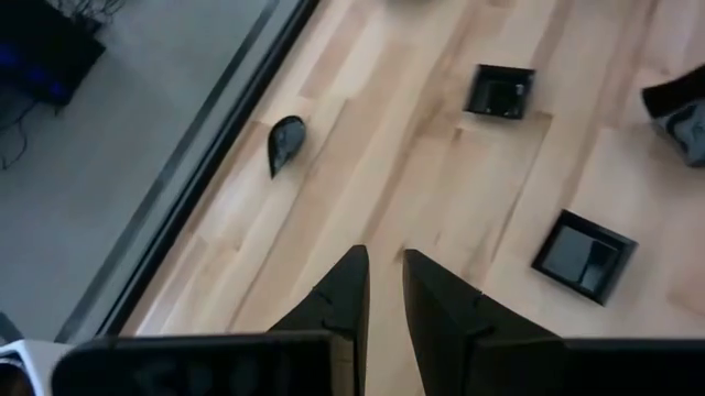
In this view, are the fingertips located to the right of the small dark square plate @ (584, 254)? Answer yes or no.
No
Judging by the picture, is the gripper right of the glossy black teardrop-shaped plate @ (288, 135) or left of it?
Right
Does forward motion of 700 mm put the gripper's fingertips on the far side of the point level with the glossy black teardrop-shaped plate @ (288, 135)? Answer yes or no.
Yes
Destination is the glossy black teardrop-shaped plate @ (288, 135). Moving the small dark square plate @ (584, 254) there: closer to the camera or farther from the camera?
Farther
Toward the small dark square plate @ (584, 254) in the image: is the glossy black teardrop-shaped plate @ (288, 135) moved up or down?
Down
